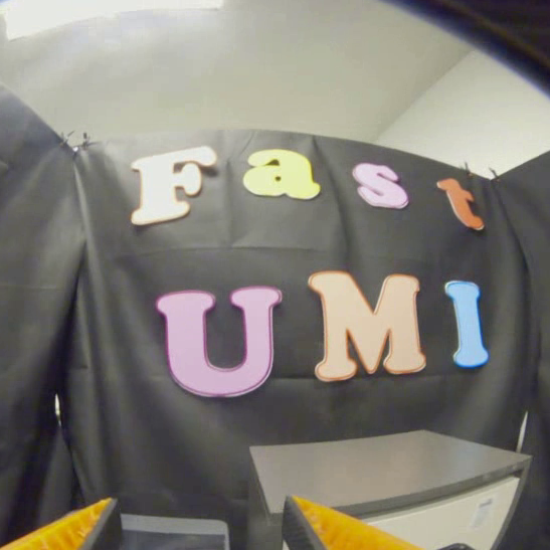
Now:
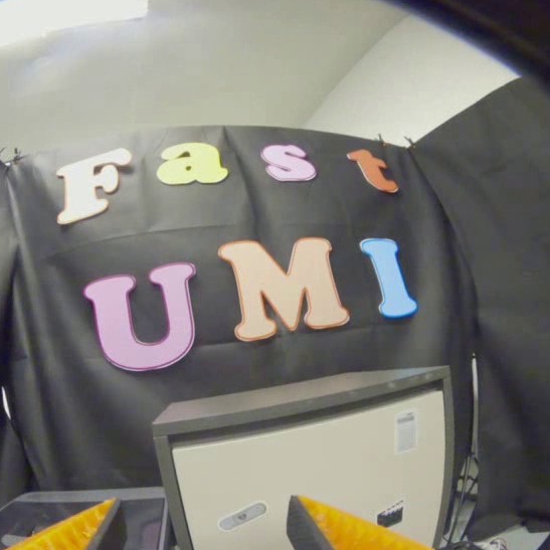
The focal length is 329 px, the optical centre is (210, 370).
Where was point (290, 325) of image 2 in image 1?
[369, 368]
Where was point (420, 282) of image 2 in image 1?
[494, 331]
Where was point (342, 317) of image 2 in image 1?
[419, 363]
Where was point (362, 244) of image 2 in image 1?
[447, 286]
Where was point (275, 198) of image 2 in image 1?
[366, 225]
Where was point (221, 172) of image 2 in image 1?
[313, 188]
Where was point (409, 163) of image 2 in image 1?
[493, 198]
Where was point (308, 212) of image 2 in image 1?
[398, 245]
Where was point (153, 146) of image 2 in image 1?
[238, 148]
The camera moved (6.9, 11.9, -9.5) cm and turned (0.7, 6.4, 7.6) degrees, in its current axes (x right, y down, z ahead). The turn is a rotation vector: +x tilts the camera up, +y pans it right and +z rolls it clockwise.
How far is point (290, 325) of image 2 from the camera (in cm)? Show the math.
Match in image 1: (369, 368)
Lens distortion: too large to triangulate
Depth ≈ 87.5 cm
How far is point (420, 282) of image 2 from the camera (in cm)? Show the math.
Match in image 1: (494, 331)
Lens distortion: too large to triangulate
Depth ≈ 90.5 cm
